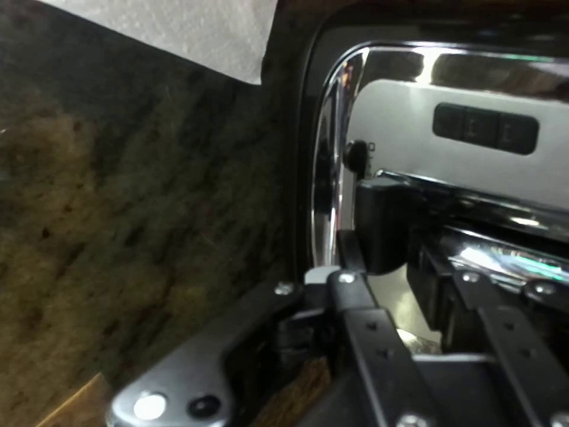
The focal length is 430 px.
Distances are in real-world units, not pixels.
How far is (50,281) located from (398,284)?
14.0 centimetres

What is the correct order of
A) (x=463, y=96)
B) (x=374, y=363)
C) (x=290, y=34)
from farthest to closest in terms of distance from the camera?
(x=290, y=34)
(x=463, y=96)
(x=374, y=363)

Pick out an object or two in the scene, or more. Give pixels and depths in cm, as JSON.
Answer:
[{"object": "black lever", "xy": [380, 219], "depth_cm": 15.4}]

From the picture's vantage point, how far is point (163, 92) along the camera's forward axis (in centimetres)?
18.4

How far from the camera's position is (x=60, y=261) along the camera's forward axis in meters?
0.176

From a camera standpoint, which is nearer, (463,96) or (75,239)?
(463,96)

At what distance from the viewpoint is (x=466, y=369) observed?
91 millimetres

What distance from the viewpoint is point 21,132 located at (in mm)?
157

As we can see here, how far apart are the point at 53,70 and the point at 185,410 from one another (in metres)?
0.132

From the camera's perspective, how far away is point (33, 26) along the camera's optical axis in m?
0.152

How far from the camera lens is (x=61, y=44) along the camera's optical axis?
158 millimetres

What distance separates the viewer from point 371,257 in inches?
6.28

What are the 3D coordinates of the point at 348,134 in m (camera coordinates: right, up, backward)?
(0.028, 0.034, -0.187)

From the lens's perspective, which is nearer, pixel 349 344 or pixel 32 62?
pixel 349 344

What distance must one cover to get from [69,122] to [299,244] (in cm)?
11.1

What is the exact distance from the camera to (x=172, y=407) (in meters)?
0.082

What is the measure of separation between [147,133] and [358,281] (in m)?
0.112

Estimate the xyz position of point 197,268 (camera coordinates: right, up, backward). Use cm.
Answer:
(-4.3, -2.7, -21.5)
